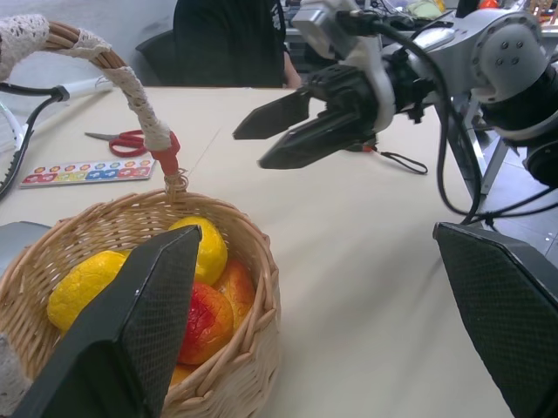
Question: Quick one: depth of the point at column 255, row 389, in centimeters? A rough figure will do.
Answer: 22

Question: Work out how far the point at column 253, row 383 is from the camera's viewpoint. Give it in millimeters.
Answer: 210

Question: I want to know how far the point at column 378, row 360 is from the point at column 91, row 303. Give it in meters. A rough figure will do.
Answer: 0.27

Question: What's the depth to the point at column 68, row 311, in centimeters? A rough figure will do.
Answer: 25

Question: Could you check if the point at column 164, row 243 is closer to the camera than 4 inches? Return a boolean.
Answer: True

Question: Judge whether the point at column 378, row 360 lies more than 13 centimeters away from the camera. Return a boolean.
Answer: True

